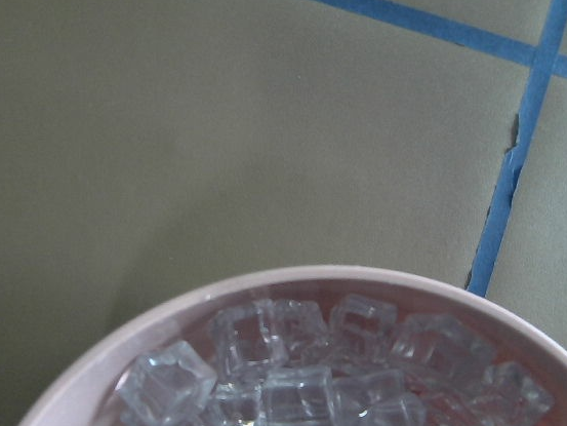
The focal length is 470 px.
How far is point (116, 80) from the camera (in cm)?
22.4
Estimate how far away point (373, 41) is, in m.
0.226
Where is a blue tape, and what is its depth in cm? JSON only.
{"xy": [544, 61], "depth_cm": 22.8}
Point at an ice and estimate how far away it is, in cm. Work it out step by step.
Position in the image: (166, 385)
Opposite edges: (140, 356), (194, 414)
Size in the image = sqrt((194 - 140)^2 + (414 - 356)^2) = 79 px
True size ≈ 2.8 cm
Distance from the camera = focal length * true size / size in the image = 470 * 2.8 / 79 = 16.7 cm
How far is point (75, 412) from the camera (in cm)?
15.0
